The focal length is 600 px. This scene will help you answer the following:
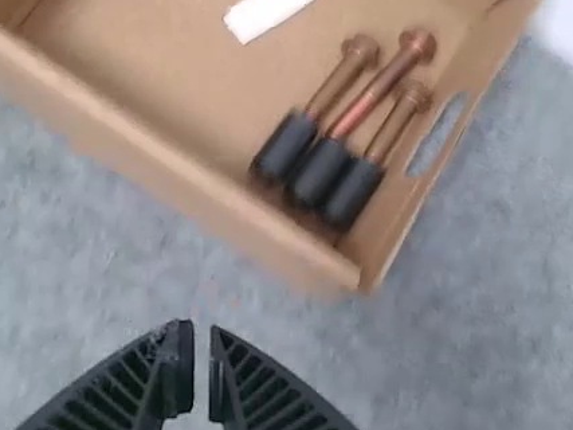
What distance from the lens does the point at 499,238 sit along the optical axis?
32.3 cm

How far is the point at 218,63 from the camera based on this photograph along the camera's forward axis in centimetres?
29.8

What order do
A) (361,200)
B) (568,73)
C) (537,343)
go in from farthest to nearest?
(568,73) → (537,343) → (361,200)

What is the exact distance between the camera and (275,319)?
0.935 feet

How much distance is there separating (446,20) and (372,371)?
0.617 ft

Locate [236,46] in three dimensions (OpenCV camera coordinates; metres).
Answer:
(-0.025, -0.083, 0.302)

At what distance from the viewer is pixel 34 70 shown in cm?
21.0

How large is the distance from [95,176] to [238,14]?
0.352 feet

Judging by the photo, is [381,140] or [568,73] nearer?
[381,140]

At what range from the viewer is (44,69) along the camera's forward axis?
0.211 metres

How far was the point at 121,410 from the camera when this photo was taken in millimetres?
102

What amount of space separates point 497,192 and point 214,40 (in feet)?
0.544

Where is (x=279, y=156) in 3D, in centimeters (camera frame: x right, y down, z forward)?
(-0.3, -2.7, 28.4)

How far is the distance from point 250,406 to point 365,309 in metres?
0.195

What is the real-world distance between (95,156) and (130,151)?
5.0 cm

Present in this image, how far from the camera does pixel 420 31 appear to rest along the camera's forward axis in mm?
311

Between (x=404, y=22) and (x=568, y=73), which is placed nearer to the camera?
(x=404, y=22)

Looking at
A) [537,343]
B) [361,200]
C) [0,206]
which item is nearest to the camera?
[0,206]

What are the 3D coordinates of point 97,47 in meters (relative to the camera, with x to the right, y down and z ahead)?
(-0.089, -0.079, 0.284)

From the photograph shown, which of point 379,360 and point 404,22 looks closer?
point 379,360

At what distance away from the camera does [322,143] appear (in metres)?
0.290

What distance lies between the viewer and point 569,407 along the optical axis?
1.035 ft
